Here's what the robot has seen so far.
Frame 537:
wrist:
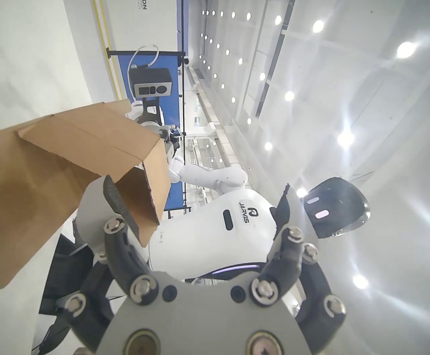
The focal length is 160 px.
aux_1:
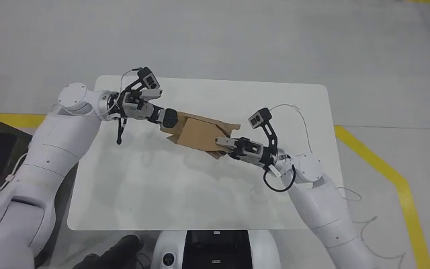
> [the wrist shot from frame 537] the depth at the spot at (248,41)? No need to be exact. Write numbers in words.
seventeen feet
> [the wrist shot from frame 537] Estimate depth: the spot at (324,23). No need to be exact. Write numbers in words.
eleven feet
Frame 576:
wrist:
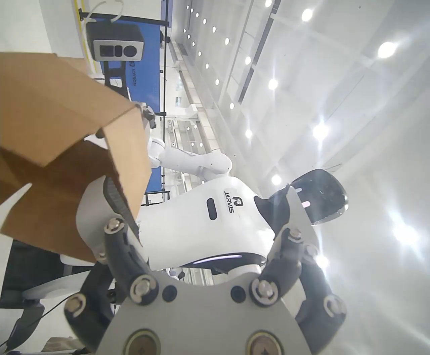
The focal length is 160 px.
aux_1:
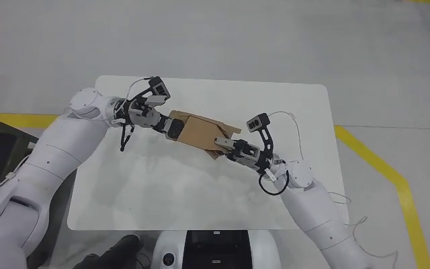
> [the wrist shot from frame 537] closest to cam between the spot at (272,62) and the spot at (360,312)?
the spot at (360,312)
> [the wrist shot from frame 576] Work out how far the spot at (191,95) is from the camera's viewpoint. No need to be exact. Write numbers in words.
twenty-two feet
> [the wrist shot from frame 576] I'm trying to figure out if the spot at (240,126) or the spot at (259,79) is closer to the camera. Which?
the spot at (259,79)
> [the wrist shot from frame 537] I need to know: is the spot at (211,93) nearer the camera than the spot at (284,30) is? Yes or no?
no
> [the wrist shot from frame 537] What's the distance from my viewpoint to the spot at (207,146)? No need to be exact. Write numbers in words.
twenty-three feet
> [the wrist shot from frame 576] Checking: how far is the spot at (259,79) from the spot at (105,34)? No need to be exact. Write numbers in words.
twenty feet
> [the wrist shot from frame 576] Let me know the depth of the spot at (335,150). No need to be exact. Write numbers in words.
thirteen feet
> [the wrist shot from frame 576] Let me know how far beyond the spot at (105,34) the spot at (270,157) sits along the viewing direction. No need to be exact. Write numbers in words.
sixteen feet
